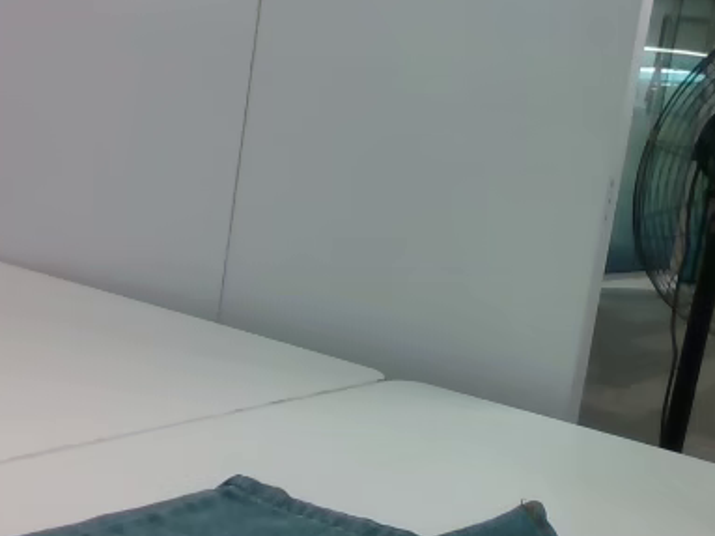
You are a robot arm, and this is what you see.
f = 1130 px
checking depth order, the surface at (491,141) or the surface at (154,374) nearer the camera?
Should be the surface at (154,374).
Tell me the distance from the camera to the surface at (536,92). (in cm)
Roughly 99.9 centimetres.
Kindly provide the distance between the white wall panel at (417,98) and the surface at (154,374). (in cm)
roughly 36.0 centimetres
